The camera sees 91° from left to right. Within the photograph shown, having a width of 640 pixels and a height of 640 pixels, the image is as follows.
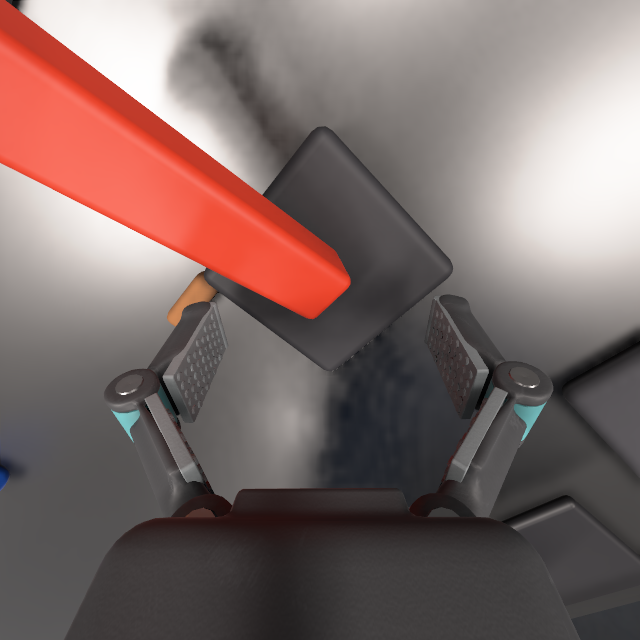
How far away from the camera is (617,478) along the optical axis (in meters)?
0.26

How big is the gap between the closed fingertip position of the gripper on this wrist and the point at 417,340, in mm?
88

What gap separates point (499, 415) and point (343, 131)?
0.433 ft

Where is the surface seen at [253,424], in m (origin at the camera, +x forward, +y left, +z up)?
(0.241, 0.052, -0.081)

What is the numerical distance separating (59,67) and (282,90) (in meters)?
0.09

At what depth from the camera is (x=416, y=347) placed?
0.20 meters

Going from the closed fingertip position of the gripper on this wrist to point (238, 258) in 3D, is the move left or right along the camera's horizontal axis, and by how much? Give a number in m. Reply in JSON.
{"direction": "left", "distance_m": 0.029}

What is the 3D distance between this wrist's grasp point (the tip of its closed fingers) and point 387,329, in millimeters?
71

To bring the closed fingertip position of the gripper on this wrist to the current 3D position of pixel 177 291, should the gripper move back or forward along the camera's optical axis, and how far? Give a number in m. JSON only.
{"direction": "forward", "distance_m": 0.049}

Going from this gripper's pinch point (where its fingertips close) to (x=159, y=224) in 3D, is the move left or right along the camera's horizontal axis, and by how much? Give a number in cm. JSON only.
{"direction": "left", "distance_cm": 4.7}

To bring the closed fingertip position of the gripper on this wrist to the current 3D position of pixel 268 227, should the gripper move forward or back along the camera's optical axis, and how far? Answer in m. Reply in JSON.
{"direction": "back", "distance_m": 0.038}

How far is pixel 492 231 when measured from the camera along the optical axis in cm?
16.3

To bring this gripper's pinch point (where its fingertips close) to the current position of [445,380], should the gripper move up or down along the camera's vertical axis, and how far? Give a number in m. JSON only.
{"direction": "down", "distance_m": 0.021}

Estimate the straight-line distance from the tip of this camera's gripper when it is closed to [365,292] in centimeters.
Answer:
3.0

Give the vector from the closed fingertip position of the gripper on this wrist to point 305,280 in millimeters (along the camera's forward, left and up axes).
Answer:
(-21, 7, 16)

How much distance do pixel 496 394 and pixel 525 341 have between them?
0.14m

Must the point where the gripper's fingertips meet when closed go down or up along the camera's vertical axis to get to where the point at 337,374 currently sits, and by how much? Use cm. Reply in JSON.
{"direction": "down", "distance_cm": 3.6}

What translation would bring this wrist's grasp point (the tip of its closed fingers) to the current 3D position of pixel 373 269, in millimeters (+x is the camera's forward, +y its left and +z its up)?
(10, -23, 26)

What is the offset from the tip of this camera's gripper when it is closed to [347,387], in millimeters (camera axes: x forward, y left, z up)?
(84, -18, -46)

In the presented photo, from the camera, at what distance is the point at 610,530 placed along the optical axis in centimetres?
29.9
